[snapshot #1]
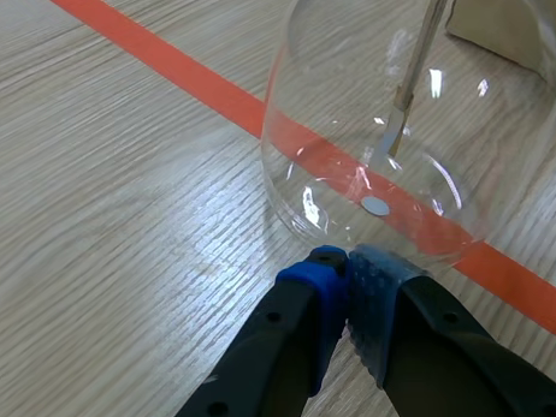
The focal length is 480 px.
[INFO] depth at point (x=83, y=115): 221 millimeters.
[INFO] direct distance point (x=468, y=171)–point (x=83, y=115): 174 millimeters.
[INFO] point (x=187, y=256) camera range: 177 millimeters.
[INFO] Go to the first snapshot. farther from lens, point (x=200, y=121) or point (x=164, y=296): Point (x=200, y=121).
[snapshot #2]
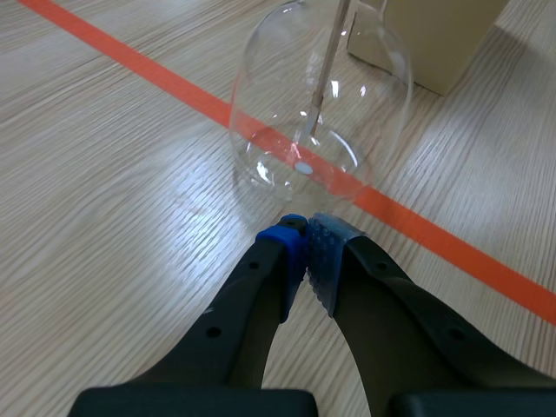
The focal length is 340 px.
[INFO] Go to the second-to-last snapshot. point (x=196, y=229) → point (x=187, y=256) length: 12 millimeters.
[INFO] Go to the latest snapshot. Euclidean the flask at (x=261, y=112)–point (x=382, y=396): 201 millimeters.
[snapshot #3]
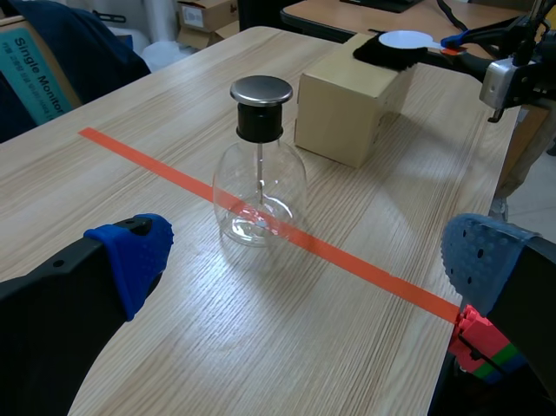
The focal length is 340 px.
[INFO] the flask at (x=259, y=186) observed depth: 306 millimeters.
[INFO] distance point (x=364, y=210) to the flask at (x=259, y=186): 145 millimeters.
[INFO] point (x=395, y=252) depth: 350 millimeters.
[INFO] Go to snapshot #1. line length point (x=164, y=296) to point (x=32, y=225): 60 millimeters.
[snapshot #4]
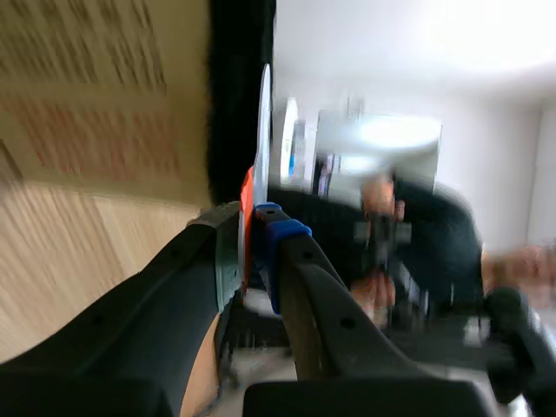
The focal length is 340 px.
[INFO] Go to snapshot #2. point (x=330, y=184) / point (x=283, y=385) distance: 119 millimeters.
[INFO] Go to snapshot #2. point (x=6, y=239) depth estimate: 174 millimeters.
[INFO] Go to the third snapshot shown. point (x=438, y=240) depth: 362 millimeters.
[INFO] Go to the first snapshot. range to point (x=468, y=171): 209 millimeters.
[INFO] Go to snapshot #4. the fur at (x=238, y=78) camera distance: 112 millimeters.
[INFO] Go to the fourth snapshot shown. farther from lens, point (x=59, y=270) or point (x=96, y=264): Point (x=96, y=264).
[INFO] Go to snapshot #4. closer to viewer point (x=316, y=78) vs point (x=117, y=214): Point (x=117, y=214).
